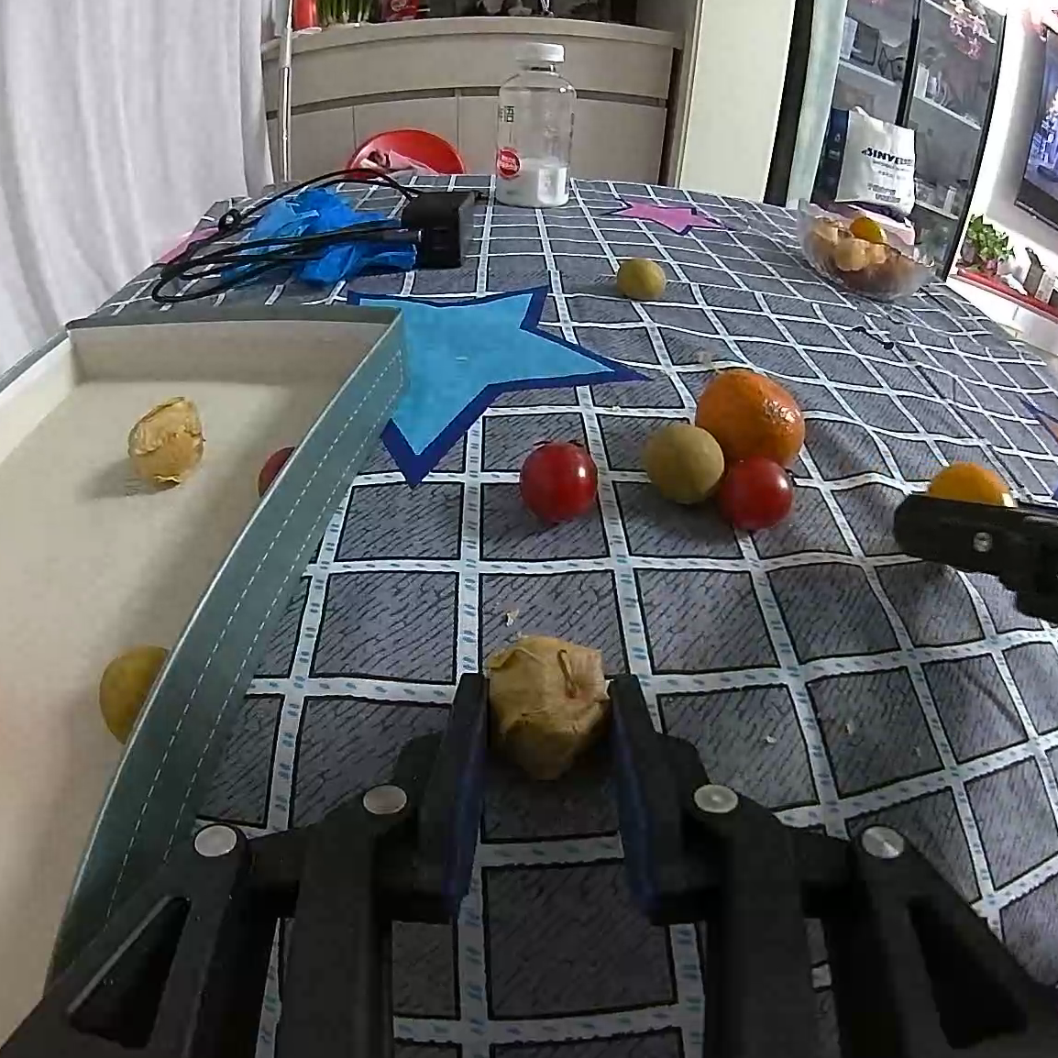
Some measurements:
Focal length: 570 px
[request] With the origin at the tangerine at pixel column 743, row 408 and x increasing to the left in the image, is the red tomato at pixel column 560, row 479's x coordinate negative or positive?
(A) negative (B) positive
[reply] (B) positive
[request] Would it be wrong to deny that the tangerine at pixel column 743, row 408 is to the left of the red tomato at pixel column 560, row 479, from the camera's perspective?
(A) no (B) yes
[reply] (A) no
